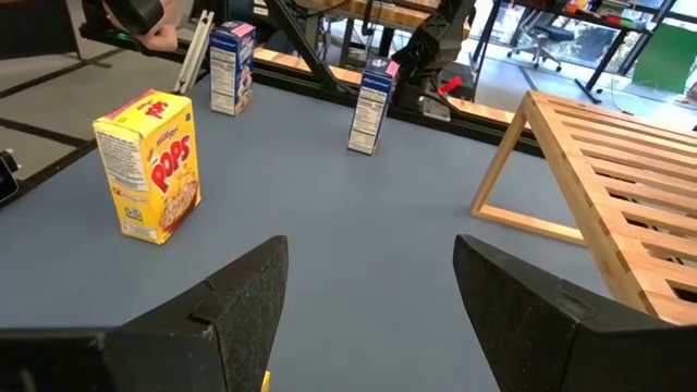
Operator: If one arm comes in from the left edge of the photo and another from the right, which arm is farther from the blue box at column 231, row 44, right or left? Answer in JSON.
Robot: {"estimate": "right"}
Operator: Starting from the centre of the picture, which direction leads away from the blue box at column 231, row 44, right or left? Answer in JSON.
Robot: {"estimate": "right"}
